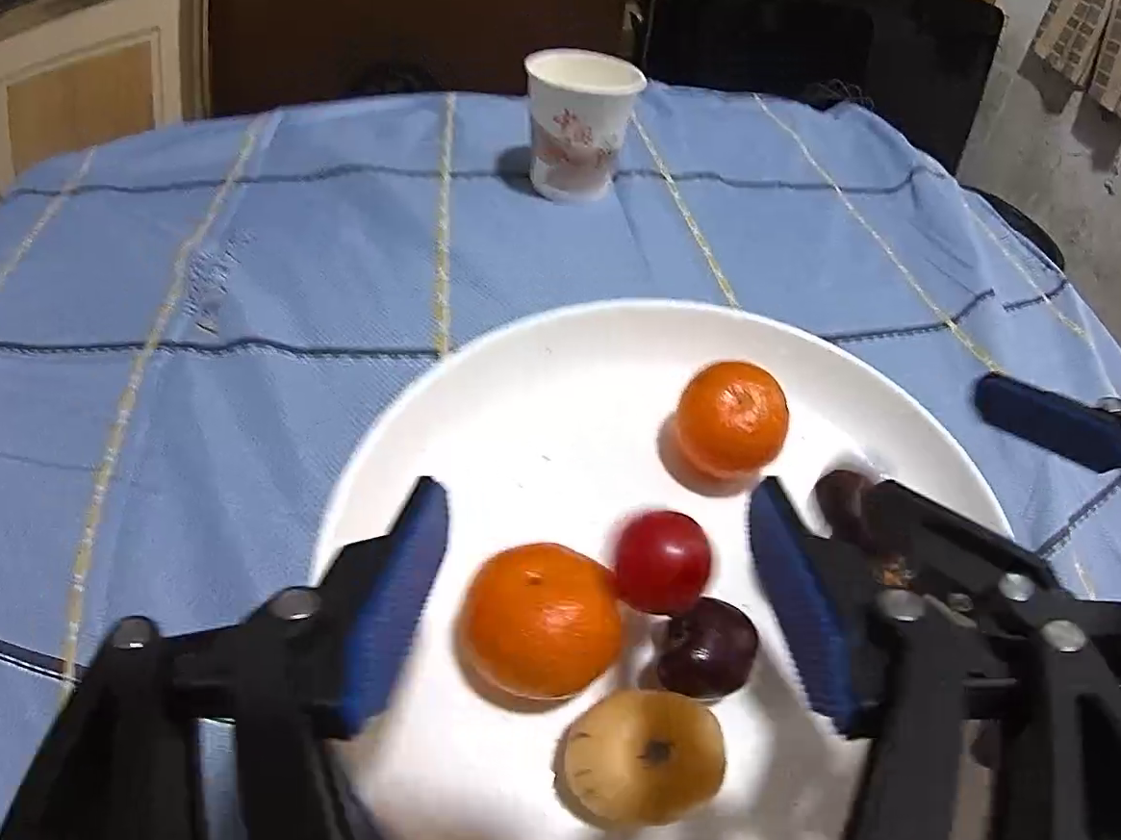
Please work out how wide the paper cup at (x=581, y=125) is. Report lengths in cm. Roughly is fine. about 6 centimeters
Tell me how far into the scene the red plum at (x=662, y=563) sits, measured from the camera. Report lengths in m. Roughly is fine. about 0.15 meters
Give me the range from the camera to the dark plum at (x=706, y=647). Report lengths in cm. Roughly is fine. about 15 centimeters
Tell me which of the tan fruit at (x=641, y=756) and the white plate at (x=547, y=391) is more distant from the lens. the white plate
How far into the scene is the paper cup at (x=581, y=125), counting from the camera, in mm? about 333 millimeters
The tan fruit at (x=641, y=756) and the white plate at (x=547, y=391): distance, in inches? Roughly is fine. about 6 inches
